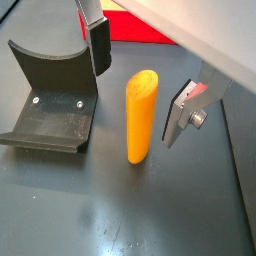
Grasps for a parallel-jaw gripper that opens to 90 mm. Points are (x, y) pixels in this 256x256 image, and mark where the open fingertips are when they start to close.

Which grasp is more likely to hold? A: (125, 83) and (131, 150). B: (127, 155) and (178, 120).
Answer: A

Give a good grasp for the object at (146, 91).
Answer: [[116, 109], [164, 114]]

